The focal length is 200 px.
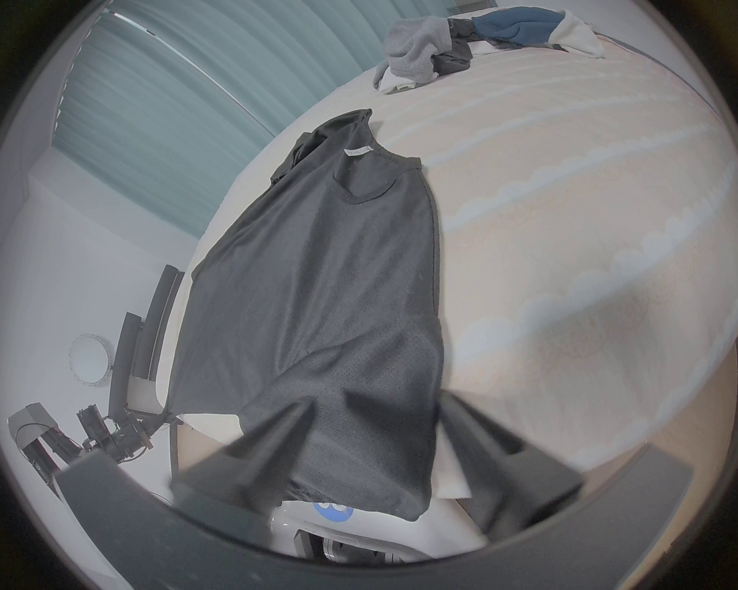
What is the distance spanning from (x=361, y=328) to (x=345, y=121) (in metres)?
0.310

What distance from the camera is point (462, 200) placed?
4.70 inches

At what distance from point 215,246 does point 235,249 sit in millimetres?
180

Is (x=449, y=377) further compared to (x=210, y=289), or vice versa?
(x=210, y=289)

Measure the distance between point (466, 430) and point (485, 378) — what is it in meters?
0.025

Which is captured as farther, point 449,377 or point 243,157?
point 243,157

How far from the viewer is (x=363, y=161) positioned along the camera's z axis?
19.7 centimetres

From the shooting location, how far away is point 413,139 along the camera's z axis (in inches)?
6.95

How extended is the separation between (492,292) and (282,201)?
30.5 cm

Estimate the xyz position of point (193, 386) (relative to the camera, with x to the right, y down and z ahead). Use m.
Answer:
(-0.289, 0.151, 0.242)

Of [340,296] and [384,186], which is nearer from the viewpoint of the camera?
[340,296]

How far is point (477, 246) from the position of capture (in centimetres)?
10.4

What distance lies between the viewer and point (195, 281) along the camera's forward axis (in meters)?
0.452

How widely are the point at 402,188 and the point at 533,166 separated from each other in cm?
10.1

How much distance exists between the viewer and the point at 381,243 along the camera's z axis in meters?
0.137

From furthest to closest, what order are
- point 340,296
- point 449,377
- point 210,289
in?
point 210,289 > point 340,296 > point 449,377

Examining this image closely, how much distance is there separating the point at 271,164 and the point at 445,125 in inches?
22.76

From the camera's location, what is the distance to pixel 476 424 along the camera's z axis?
0.074m

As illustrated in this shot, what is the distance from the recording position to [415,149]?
6.59 inches

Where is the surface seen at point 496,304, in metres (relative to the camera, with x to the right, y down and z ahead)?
(0.063, 0.005, 0.088)

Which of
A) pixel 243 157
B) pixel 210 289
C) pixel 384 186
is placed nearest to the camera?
pixel 384 186

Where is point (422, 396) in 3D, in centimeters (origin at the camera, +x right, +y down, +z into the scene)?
(3.0, 5.6, 10.2)

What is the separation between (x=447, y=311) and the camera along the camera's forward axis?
0.101m
